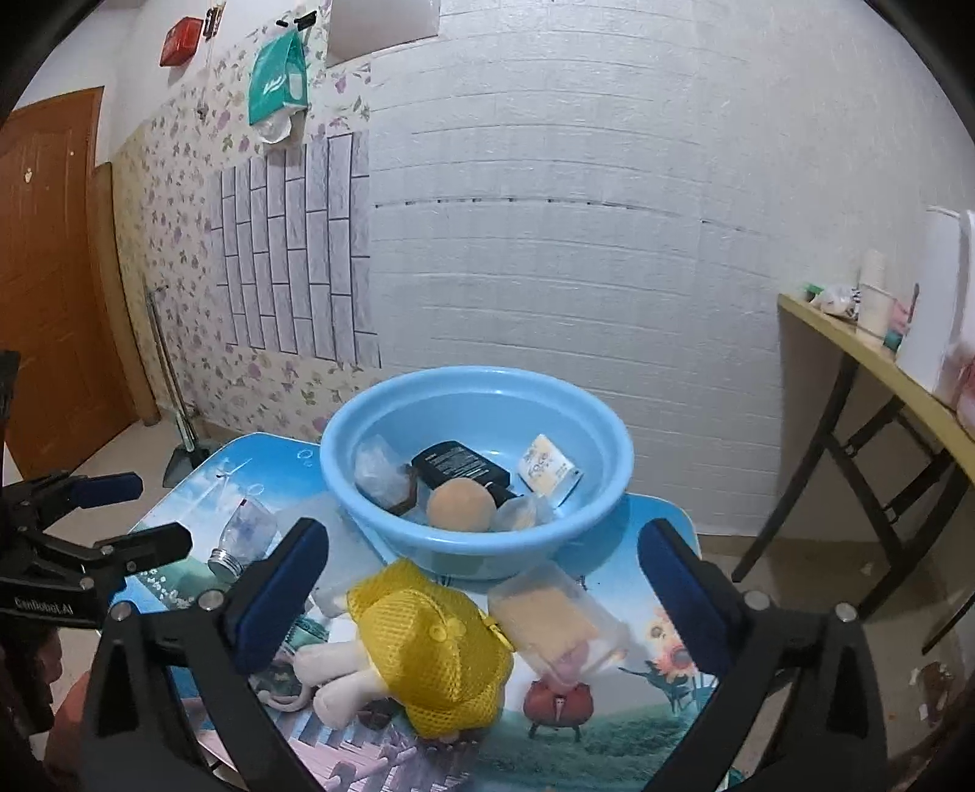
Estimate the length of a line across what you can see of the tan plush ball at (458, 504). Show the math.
Actual size ≈ 4.2 cm
Endpoints: (429, 500), (495, 509)
Size in the image = √((495 − 429)² + (509 − 500)²) = 67 px
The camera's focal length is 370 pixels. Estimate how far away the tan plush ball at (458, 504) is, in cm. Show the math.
Depth = focal length × actual size ÷ size in the image = 370 × 4.2 ÷ 67 = 23.2 cm
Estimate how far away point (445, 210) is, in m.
0.684
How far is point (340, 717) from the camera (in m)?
0.129
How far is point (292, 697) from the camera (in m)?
0.171
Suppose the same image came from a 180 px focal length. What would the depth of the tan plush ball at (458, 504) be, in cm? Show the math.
Depth = focal length × actual size ÷ size in the image = 180 × 4.2 ÷ 67 = 11.3 cm
